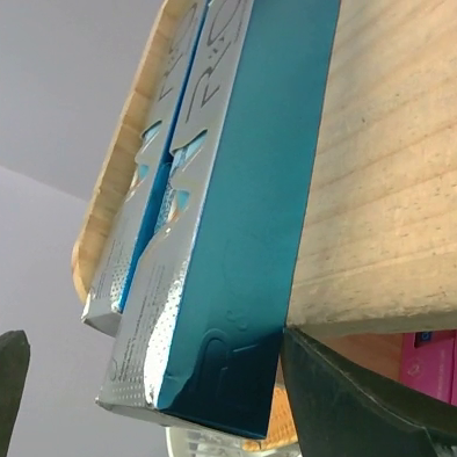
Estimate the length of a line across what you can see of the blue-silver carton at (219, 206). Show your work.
Physical size ≈ 5.1 cm
Endpoints: (165, 197), (302, 221)
Size in pixels = sqrt((302 - 165)^2 + (221 - 197)^2) = 139 px
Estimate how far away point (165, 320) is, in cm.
13.2
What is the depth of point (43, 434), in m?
0.853
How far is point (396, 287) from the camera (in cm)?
11.2
